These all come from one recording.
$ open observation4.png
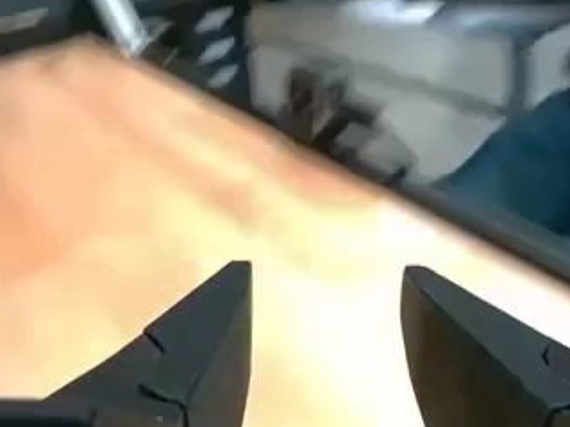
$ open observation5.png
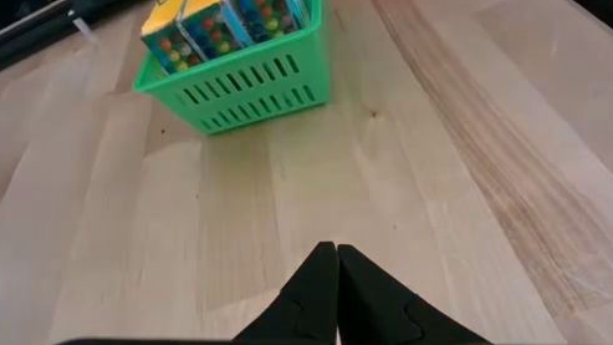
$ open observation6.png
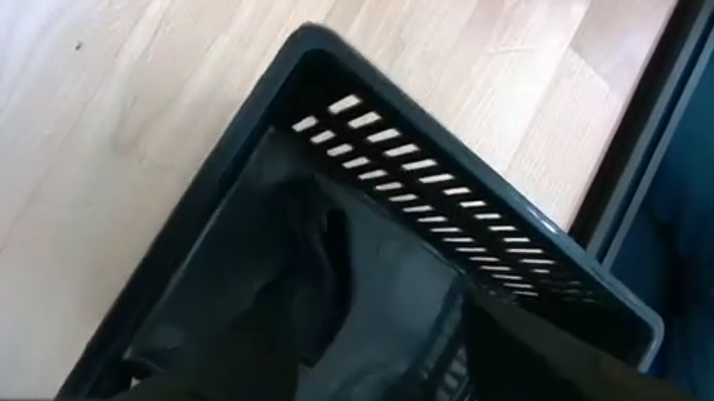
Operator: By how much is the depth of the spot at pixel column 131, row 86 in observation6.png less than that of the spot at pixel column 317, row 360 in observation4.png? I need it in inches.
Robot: 4.9 inches
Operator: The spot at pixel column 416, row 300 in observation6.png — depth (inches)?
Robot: 7.7 inches
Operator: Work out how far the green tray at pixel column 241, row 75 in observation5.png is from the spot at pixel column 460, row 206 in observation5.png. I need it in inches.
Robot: 5.2 inches
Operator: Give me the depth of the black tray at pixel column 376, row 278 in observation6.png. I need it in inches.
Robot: 7.3 inches
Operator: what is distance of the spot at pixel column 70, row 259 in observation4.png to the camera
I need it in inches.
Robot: 12.8 inches
